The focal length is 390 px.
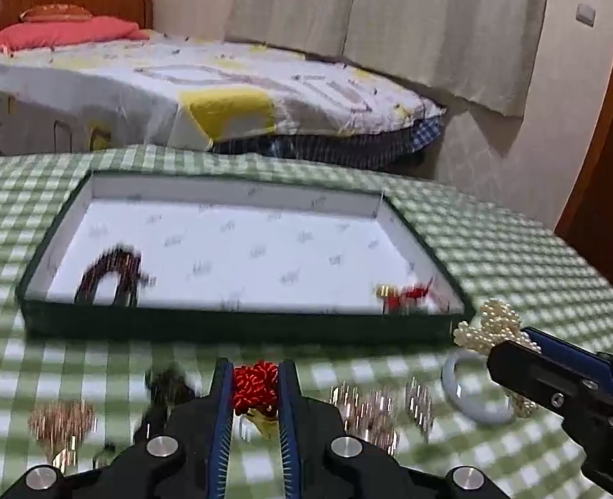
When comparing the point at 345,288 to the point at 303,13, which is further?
the point at 303,13

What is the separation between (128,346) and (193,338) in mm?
43

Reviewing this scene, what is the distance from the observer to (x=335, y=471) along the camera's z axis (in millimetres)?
71

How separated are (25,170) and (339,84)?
1.06m

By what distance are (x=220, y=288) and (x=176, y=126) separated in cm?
37.5

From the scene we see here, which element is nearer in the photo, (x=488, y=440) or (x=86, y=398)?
(x=86, y=398)

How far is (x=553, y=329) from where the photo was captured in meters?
0.35

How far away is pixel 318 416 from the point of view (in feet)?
0.29

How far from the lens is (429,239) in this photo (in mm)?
454

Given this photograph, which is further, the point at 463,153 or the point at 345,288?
the point at 463,153

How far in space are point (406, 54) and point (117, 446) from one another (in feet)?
5.92

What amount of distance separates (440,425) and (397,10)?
1.80 m

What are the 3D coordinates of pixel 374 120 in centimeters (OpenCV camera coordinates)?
(21.0, -38.8, 113.6)

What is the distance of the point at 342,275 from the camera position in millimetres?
345

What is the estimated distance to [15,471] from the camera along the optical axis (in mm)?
130

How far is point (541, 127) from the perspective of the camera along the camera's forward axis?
4.735 ft

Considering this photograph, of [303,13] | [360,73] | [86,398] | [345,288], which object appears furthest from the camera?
[303,13]

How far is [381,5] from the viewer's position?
155.9 cm

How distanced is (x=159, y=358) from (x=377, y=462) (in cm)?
18.6

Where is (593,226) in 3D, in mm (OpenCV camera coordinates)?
(1311, -124, 1434)

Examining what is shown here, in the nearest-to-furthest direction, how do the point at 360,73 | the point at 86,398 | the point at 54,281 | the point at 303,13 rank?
1. the point at 86,398
2. the point at 54,281
3. the point at 360,73
4. the point at 303,13

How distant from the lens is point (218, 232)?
35.9cm

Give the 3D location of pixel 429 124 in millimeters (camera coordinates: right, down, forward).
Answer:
(510, -511, 1505)
